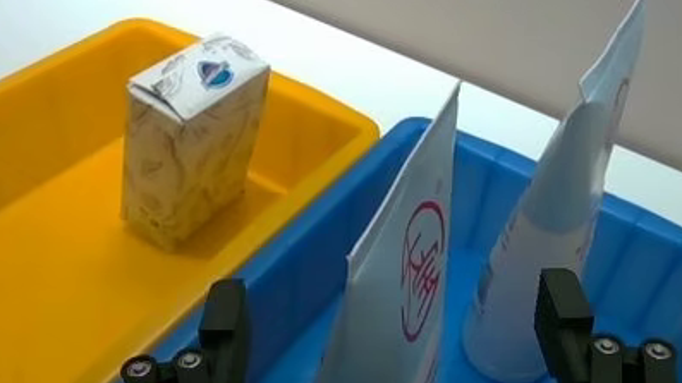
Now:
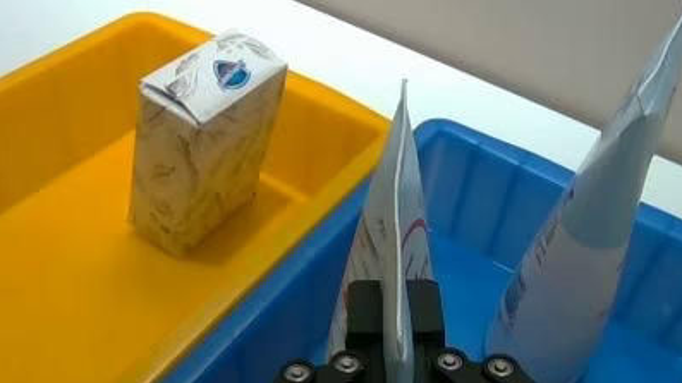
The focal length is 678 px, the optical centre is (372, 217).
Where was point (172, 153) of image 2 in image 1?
[159, 149]
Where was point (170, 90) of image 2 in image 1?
[156, 89]
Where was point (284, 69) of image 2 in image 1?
[266, 70]
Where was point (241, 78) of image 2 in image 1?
[224, 77]
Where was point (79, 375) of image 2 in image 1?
[71, 361]
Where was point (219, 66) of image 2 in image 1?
[203, 66]
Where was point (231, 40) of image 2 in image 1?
[216, 42]
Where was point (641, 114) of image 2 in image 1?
[583, 101]
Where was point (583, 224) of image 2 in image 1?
[541, 210]
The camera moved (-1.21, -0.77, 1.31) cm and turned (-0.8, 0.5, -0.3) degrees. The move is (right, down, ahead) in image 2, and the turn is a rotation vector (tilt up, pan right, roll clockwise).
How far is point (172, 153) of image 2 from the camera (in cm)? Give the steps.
In image 1: (159, 149)
Lens distortion: small
With the camera's turn undone = (159, 149) rotated by (0.8, -0.5, 0.3) degrees = (153, 138)
Shift in x = 153 - 172 = -19 px
Pixels from centre = 153 - 372 = -219 px
Depth = (focal length * move right - pixels from centre * move ahead) / shift = (678 * (-1.21) - (-219) * 1.31) / (-19) = (-820.38 - (-286.89)) / (-19) = -533.49 / (-19) = 28.1 cm
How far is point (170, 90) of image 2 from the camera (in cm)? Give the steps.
In image 1: (156, 89)
Lens distortion: small
With the camera's turn undone = (156, 89) rotated by (0.8, -0.5, 0.3) degrees = (150, 78)
Shift in x = 150 - 170 = -20 px
Pixels from centre = 150 - 372 = -222 px
Depth = (focal length * move right - pixels from centre * move ahead) / shift = (678 * (-1.21) - (-222) * 1.31) / (-20) = (-820.38 - (-290.82)) / (-20) = -529.56 / (-20) = 26.5 cm
